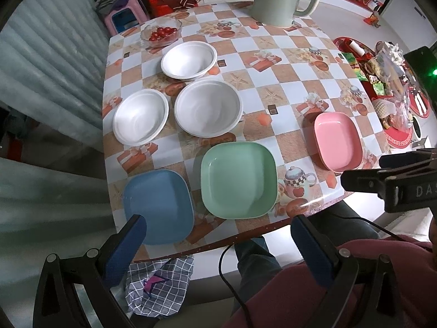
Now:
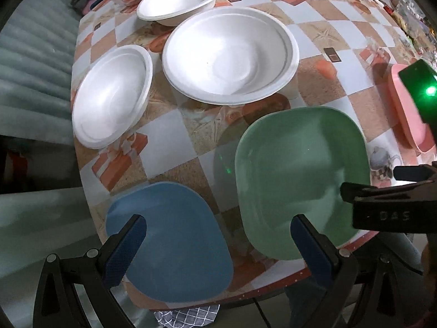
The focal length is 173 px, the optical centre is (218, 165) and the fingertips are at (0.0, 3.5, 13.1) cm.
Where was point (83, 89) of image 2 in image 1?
[122, 107]
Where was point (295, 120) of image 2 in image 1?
[236, 148]
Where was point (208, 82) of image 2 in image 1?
[195, 123]
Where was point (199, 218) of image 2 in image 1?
[180, 192]
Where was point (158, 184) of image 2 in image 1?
[161, 171]
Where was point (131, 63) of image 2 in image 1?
[154, 101]
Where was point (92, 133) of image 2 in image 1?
[124, 136]
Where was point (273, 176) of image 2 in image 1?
[221, 175]
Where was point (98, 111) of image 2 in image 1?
[130, 123]
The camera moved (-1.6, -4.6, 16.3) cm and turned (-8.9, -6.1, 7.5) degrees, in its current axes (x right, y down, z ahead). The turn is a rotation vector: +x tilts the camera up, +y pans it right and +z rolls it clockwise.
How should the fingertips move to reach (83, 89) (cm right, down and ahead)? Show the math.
In image 1: (122, 107)
Lens distortion: too large to triangulate
Depth by eye ≈ 17.7 cm
Right of the camera ≈ -19.9 cm
Down from the camera ≈ -11.2 cm
From the fingertips = (right, down, depth) - fingertips = (-19.9, -11.2, 17.7) - (0.0, 3.5, 13.1) = (-19.9, -14.7, 4.6) cm
Would the fingertips close on that exact spot? no
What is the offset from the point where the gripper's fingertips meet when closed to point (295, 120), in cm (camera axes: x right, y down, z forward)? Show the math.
In image 1: (236, 148)
Lens distortion: too large to triangulate
Depth by eye ≈ 15.1 cm
Right of the camera ≈ 7.4 cm
Down from the camera ≈ -4.3 cm
From the fingertips = (right, down, depth) - fingertips = (7.4, -4.3, 15.1) - (0.0, 3.5, 13.1) = (7.4, -7.8, 2.0) cm
Would the fingertips close on that exact spot? no
